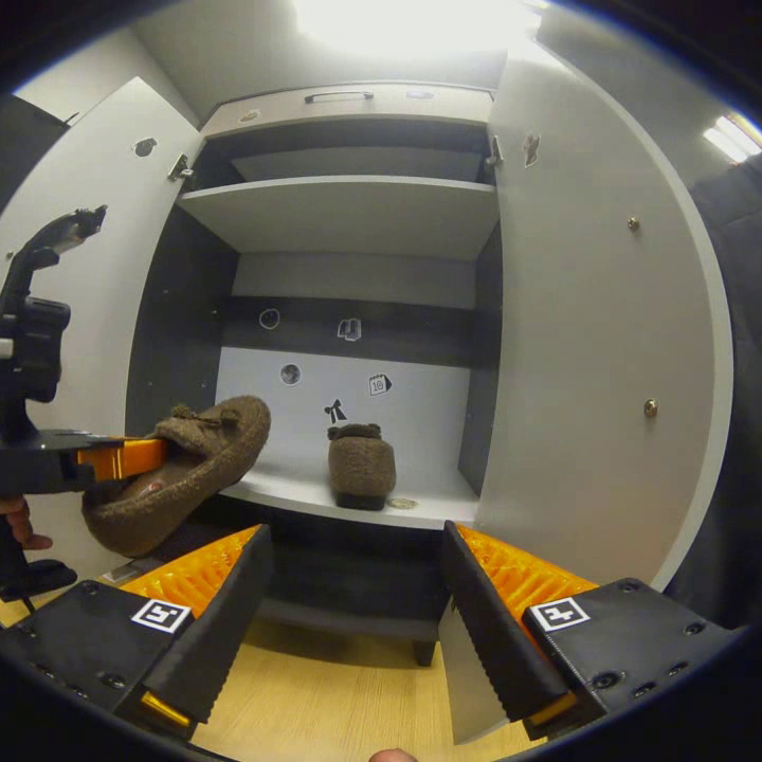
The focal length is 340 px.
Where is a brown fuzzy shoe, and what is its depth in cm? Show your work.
Pixel: (362, 472)
Edge pixels: (329, 466), (395, 466)
Size in the image = 395 - 329 = 66 px
Physical size ~ 7.1 cm
Distance from the camera = focal length * physical size / size in the image = 340 * 7.1 / 66 = 36.6 cm
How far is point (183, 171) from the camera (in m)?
0.370
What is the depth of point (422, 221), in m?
0.458
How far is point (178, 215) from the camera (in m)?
0.412
